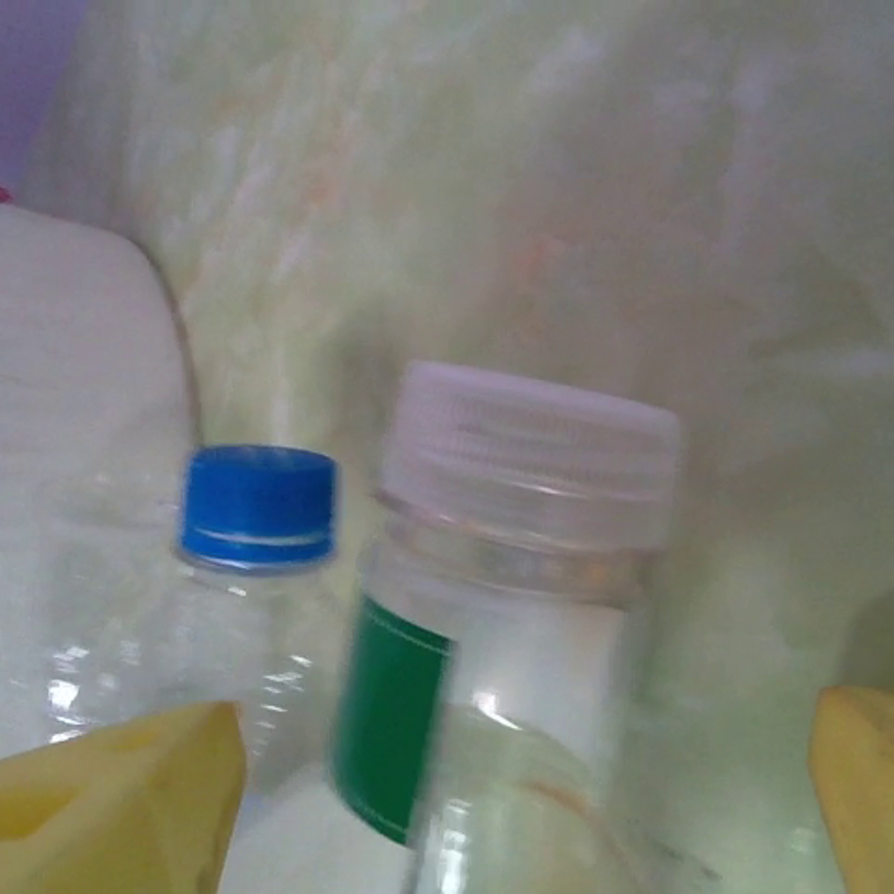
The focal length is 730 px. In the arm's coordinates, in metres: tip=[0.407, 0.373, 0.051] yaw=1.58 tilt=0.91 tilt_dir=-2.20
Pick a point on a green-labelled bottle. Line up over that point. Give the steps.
Green-labelled bottle: at (507, 617)
Going straight down, the gripper lands at: (525, 732)
Gap right in the image: about 0.002 m
Gap up in the image: about 0.015 m
Image right, in the arm's axes = (cos(yaw), sin(yaw)) = (cos(1.58), sin(1.58)) = (-0.009, 1.000)
Image up, in the arm's axes = (-sin(yaw), cos(yaw)) = (-1.000, -0.009)
Move = gap right * image right + gap up * image up = 0.002 * (-0.009, 1.000) + 0.015 * (-1.000, -0.009) = (-0.015, 0.002) m
Goal = tip + move = (0.407, 0.373) + (-0.015, 0.002) = (0.392, 0.375) m
Length of the move = sqrt((-0.015)^2 + 0.002^2) = 0.015 m
Lined up already (within 0.02 m)? 0.015 < 0.02, so yes
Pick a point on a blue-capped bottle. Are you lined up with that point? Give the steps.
Blue-capped bottle: at (256, 505)
Going straight down, the gripper lands at: (525, 732)
Gap right in the image: about -0.063 m
Gap up in the image: about 0.030 m
Image right, in the arm's axes = (cos(yaw), sin(yaw)) = (cos(1.58), sin(1.58)) = (-0.009, 1.000)
Image up, in the arm's axes = (-sin(yaw), cos(yaw)) = (-1.000, -0.009)
Move = gap right * image right + gap up * image up = -0.063 * (-0.009, 1.000) + 0.030 * (-1.000, -0.009) = (-0.029, -0.063) m
Goal = tip + move = (0.407, 0.373) + (-0.029, -0.063) = (0.378, 0.310) m
Length of the move = sqrt((-0.029)^2 + (-0.063)^2) = 0.069 m
Lined up (within 0.02 m)? 0.069 >= 0.02, so no
